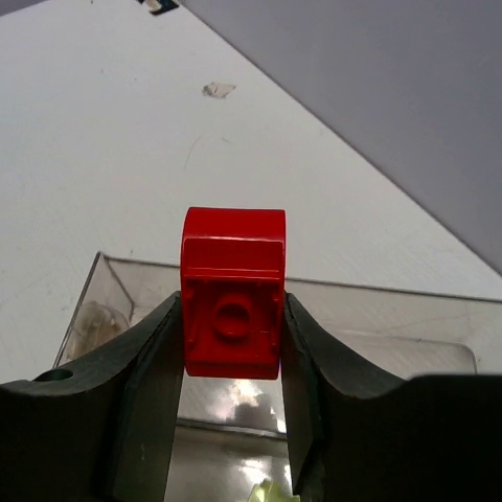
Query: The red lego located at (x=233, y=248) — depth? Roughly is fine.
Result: 12 cm.
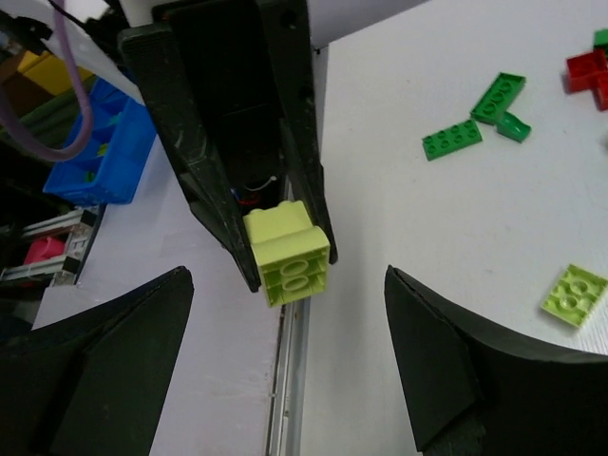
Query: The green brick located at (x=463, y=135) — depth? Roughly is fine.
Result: 44 cm.
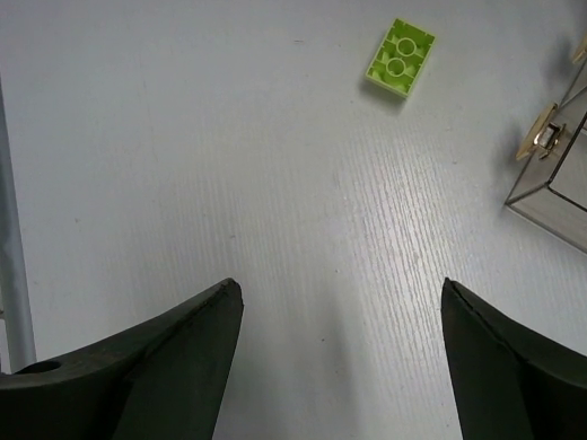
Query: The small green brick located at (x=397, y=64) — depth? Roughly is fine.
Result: 30 cm.
